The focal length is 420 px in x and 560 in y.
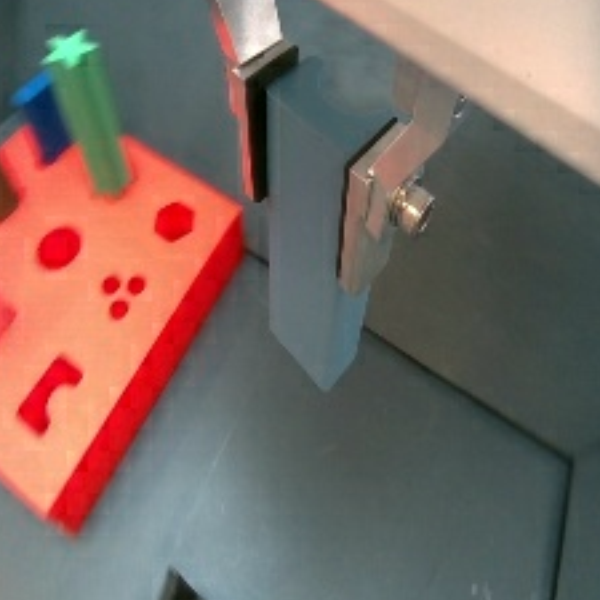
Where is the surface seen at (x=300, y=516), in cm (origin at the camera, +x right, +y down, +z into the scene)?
(0.0, 12.2, 31.1)

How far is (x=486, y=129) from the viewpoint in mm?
324

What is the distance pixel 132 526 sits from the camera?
11.84 inches

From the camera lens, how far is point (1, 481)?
30.8 cm

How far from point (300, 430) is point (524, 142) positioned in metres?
0.241

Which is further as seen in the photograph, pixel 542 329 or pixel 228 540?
pixel 542 329

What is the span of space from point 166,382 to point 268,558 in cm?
13.5

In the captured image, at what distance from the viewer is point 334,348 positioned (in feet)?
0.582

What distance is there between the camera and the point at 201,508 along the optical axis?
309mm

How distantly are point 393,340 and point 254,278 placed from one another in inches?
5.37

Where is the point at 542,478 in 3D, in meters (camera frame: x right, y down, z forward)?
(0.194, 0.107, 0.333)

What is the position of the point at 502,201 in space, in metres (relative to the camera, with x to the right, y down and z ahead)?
(0.158, -0.058, 0.326)

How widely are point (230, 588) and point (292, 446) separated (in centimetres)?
8.8

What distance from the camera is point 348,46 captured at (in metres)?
0.352

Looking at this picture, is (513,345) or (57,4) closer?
(513,345)

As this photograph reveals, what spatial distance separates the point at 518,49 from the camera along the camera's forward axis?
6.3 cm

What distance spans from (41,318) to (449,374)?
330mm

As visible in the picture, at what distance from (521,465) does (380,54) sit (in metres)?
0.277

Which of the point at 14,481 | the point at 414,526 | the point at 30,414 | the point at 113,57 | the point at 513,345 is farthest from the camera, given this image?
the point at 113,57

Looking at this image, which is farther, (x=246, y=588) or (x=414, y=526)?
(x=414, y=526)

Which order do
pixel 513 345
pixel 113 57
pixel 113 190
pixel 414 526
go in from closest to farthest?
pixel 414 526, pixel 513 345, pixel 113 190, pixel 113 57

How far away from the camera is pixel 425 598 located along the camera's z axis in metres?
0.292

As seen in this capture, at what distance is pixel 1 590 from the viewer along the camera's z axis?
278 mm
